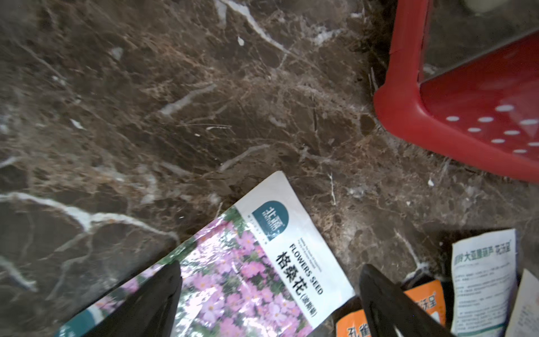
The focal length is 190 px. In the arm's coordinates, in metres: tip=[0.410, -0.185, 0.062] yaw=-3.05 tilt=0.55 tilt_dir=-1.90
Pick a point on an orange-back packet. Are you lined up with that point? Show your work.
Orange-back packet: pixel (428, 291)
Where the gripper would land: (252, 244)
Error right in the image ≈ 0.160 m
Error up in the image ≈ -0.052 m
Image right, in the arm's axes = (cos(yaw), sin(yaw)) = (cos(-3.05), sin(-3.05)) = (-0.996, -0.091)
Image up, in the arm's axes = (-sin(yaw), cos(yaw)) = (0.091, -0.996)
Move = error right × image right + error up × image up = 0.160 × (-0.996, -0.091) + (-0.052) × (0.091, -0.996) = (-0.164, 0.037) m
Goal = tip + move = (0.410, -0.185) + (-0.164, 0.037) = (0.246, -0.148) m
Length of the move = √((-0.164)² + 0.037²) = 0.168 m
Lined up (within 0.02 m)? 0.168 ≥ 0.02, so no
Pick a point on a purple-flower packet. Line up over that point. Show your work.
Purple-flower packet: pixel (248, 263)
Where the gripper would land: (252, 244)
Error right in the image ≈ -0.003 m
Error up in the image ≈ -0.014 m
Image right, in the arm's axes = (cos(yaw), sin(yaw)) = (cos(-3.05), sin(-3.05)) = (-0.996, -0.091)
Image up, in the arm's axes = (-sin(yaw), cos(yaw)) = (0.091, -0.996)
Move = error right × image right + error up × image up = -0.003 × (-0.996, -0.091) + (-0.014) × (0.091, -0.996) = (0.002, 0.014) m
Goal = tip + move = (0.410, -0.185) + (0.002, 0.014) = (0.412, -0.171) m
Length of the move = √(0.002² + 0.014²) = 0.014 m
Lined up to begin with (within 0.02 m)? 0.014 < 0.02, so yes
